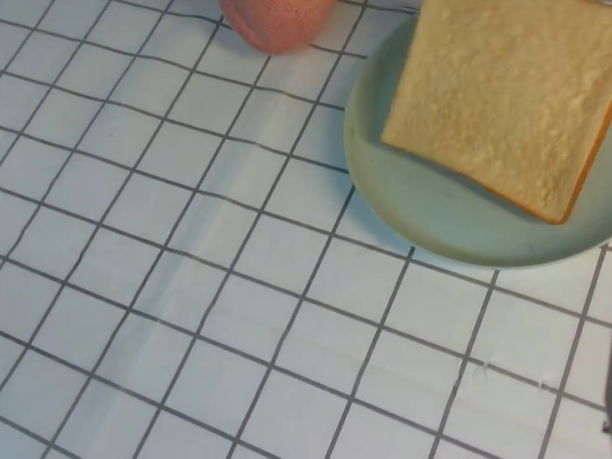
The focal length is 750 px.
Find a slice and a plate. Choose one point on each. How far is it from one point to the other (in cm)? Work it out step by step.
Slice: at (525, 52), depth ≈ 41.1 cm
Plate: at (454, 220), depth ≈ 41.7 cm
Offset in the image plane ≈ 10.0 cm
Depth offset = 41.7 - 41.1 = 0.6 cm
Straight-line distance = √(offset in the image plane² + depth offset²) = √(10.0² + 0.6²) = 10.0 cm
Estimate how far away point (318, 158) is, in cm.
45.9
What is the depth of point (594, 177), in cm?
41.2
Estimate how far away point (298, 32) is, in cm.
46.5
